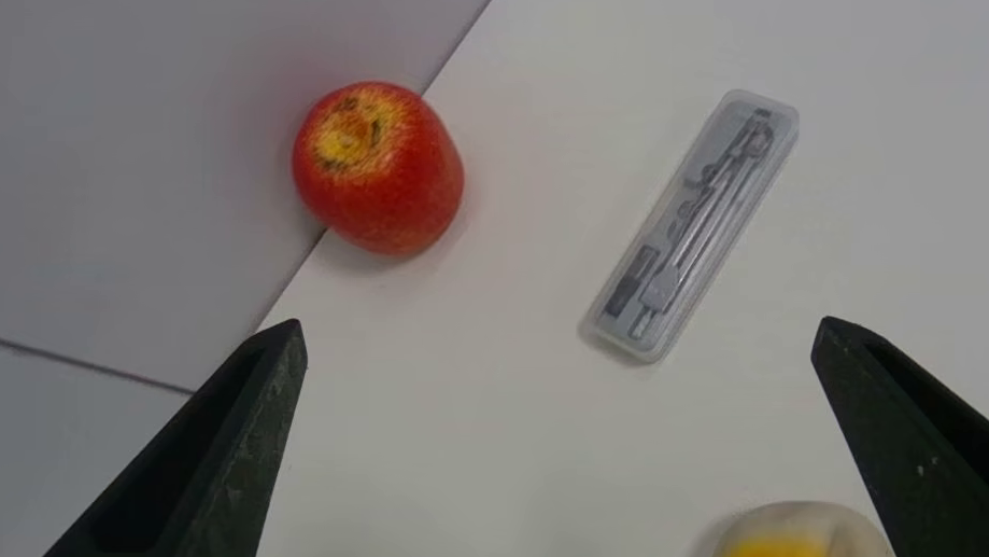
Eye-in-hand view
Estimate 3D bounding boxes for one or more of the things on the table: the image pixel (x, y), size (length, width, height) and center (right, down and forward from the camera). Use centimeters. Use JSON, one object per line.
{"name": "red apple", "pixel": [372, 162], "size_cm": [6.8, 6.1, 7.4], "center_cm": [-4.7, -4.5, 34.8]}

